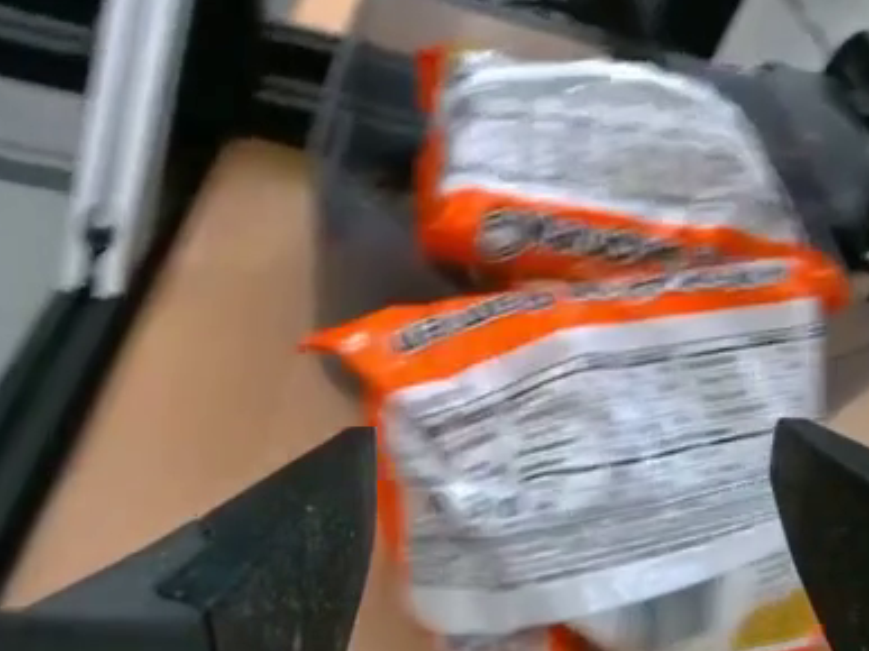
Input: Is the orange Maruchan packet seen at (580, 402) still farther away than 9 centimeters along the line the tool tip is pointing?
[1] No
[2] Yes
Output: [1]
